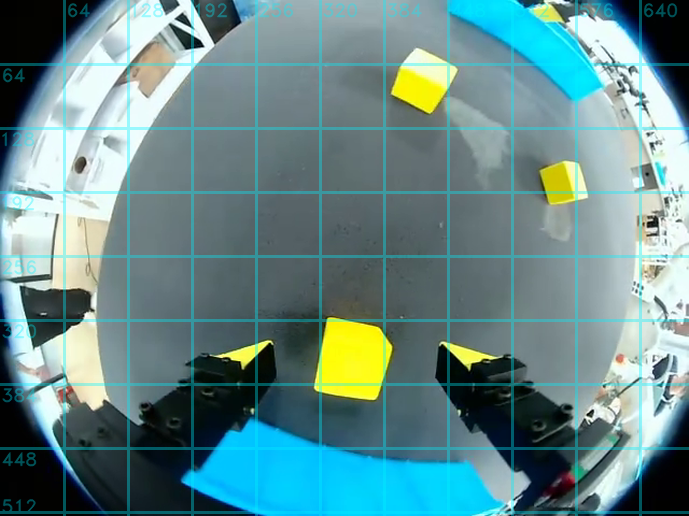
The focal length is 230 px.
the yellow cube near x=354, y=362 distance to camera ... 9.2 centimeters
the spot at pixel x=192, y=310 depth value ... 11.3 centimeters
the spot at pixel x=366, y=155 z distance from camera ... 12.0 centimeters
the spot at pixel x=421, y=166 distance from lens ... 12.2 centimeters
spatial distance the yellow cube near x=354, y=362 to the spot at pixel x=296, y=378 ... 5.0 centimeters
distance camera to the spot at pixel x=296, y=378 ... 11.8 centimeters
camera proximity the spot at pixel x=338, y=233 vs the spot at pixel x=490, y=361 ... The spot at pixel x=490, y=361
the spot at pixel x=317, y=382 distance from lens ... 9.1 centimeters
